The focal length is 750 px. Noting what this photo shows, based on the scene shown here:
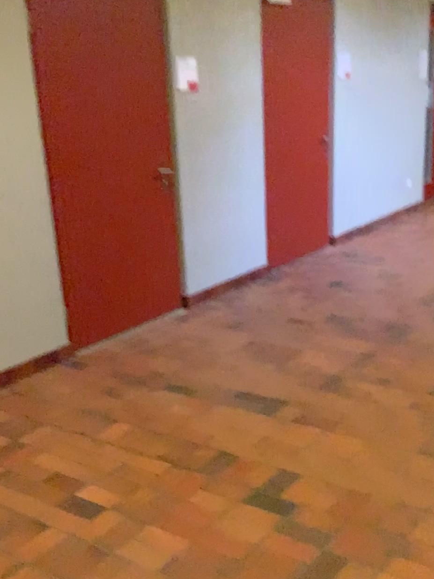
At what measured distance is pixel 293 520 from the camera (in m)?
2.72

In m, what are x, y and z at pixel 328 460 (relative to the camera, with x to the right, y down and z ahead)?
(0.47, 0.72, 3.14)

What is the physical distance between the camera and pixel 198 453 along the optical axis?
3271 mm

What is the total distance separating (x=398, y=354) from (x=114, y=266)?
1.87m

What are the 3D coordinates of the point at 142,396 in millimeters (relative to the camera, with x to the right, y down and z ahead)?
(-395, 567, 3912)

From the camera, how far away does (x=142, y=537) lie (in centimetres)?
265

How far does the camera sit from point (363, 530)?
262 centimetres

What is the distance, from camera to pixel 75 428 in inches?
141

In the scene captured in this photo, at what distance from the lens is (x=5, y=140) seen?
403 cm

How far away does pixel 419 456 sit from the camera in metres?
3.14

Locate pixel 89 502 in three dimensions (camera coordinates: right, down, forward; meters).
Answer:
(-0.50, 0.84, 2.90)

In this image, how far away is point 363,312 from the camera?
4881 millimetres

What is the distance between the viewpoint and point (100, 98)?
4.61 m
